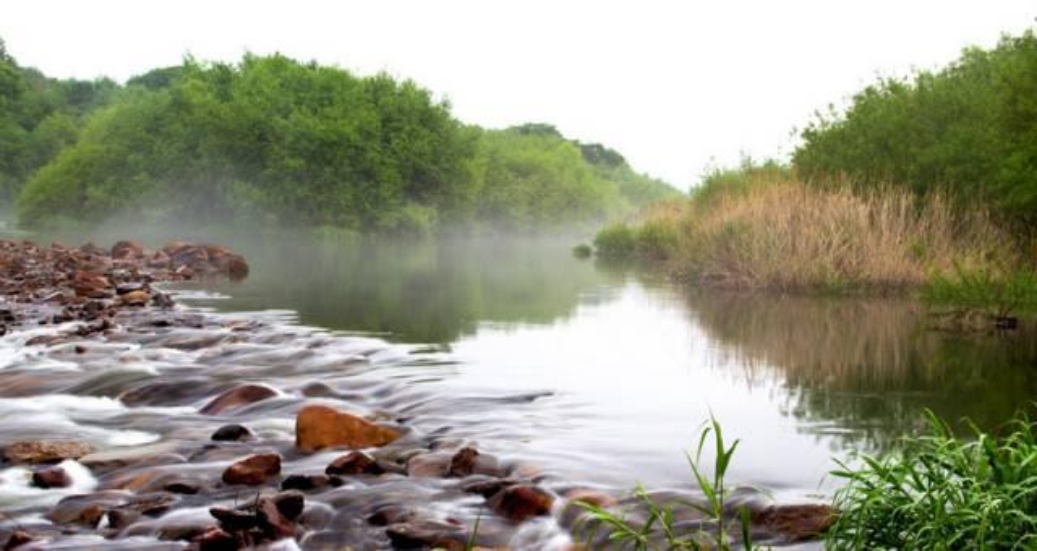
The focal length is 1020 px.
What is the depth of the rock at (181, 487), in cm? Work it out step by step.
Opposite edges: (162, 486), (200, 489)
Actual size ≈ 26.7 cm
Apparent size = sqrt((200 - 162)^2 + (489 - 486)^2) = 38 px
Distance from the camera = focal length * actual size / apparent size = 1020 * 26.7 / 38 = 716.7 cm
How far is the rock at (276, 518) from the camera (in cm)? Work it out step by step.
Opposite edges: (258, 499), (294, 536)
Actual size ≈ 31.5 cm
Apparent size = sqrt((294 - 258)^2 + (536 - 499)^2) = 52 px
Distance from the camera = focal length * actual size / apparent size = 1020 * 31.5 / 52 = 617.9 cm
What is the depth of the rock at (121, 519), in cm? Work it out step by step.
Opposite edges: (107, 518), (141, 518)
Actual size ≈ 21.7 cm
Apparent size = 141 - 107 = 34 px
Distance from the camera = focal length * actual size / apparent size = 1020 * 21.7 / 34 = 651.0 cm
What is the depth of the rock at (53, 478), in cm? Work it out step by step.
Opposite edges: (30, 478), (70, 476)
Actual size ≈ 29.5 cm
Apparent size = sqrt((70 - 30)^2 + (478 - 476)^2) = 40 px
Distance from the camera = focal length * actual size / apparent size = 1020 * 29.5 / 40 = 752.2 cm
